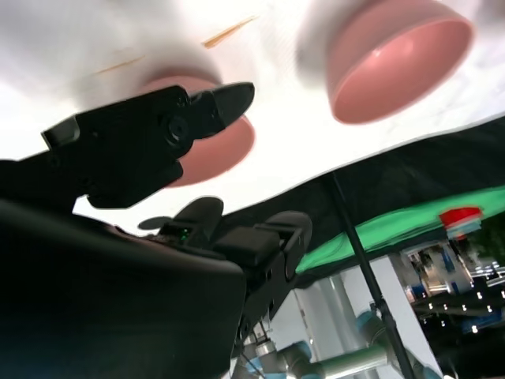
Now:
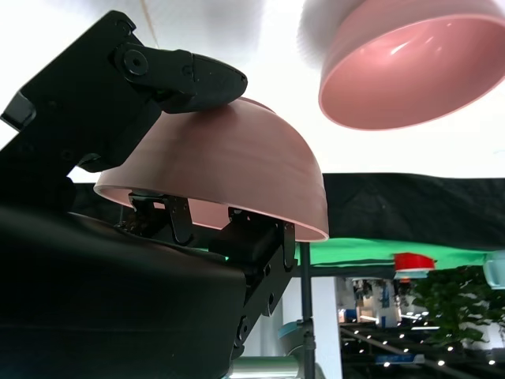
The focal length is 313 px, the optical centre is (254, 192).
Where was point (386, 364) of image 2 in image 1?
[474, 330]
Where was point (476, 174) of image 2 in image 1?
[489, 117]
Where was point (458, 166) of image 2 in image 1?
[469, 116]
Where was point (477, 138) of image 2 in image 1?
[475, 88]
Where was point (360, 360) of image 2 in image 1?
[446, 333]
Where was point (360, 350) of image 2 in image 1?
[442, 323]
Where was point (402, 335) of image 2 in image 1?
[480, 296]
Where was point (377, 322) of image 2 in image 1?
[449, 290]
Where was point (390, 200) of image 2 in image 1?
[418, 167]
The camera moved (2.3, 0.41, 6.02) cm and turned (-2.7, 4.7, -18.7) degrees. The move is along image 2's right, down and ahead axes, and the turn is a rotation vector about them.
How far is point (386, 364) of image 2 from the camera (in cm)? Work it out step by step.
In image 1: (474, 330)
Lens distortion: small
With the camera's turn undone = (474, 330) rotated by (2.7, -4.7, 18.7) degrees = (385, 362)
Shift in y = 362 - 364 = -2 px, too small to triangulate
Estimated depth ≈ 412.4 cm
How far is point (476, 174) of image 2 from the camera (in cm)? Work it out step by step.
In image 1: (489, 117)
Lens distortion: small
With the camera's turn undone = (489, 117) rotated by (2.7, -4.7, 18.7) degrees = (466, 178)
Shift in x = 466 - 476 = -10 px
Pixels from centre = 466 - 254 = 212 px
Depth = (focal length × move right - pixels from centre × move ahead) / shift = (313 × 2.3 - 212 × 6.02) / (-10) = (719.9 - 1276.24) / (-10) = -556.34 / (-10) = 55.6 cm
